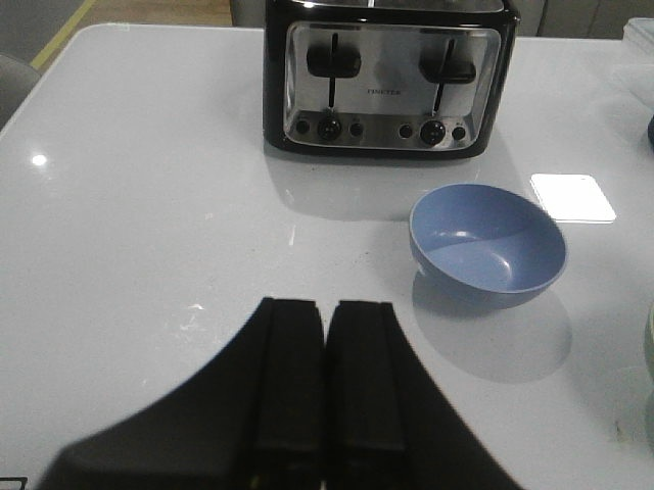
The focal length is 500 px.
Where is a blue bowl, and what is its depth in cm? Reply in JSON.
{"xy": [488, 247], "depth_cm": 49.4}
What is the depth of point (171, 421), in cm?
6.9
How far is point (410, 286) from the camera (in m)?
0.468
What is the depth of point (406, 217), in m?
0.537
